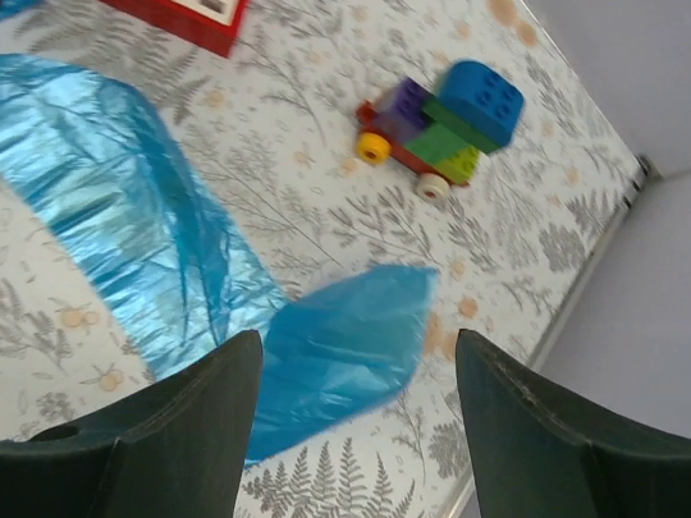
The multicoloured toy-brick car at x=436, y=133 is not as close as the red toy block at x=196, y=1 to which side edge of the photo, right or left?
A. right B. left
B. left
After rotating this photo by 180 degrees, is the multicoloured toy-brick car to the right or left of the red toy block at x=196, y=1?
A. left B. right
A. left
